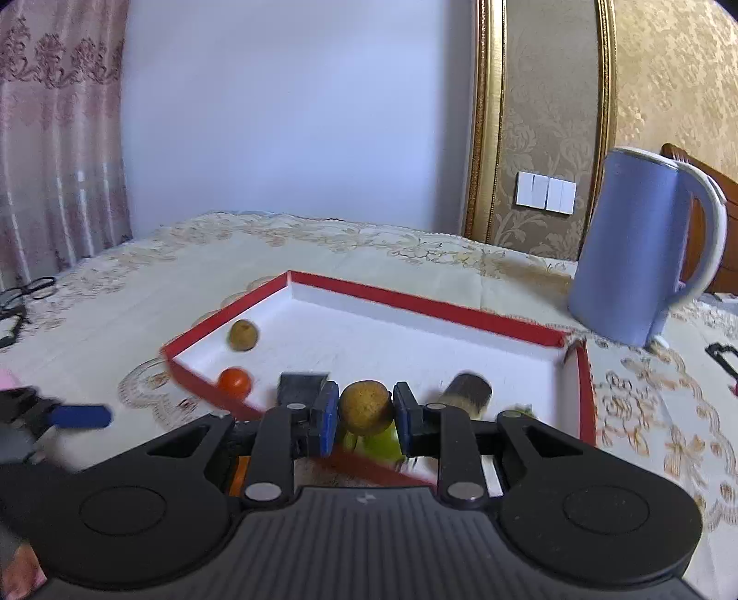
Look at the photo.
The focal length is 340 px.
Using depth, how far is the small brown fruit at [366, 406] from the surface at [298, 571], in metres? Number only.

0.089

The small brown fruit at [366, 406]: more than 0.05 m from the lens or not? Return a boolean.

True

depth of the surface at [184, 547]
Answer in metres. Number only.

0.038

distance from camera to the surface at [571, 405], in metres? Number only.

0.226

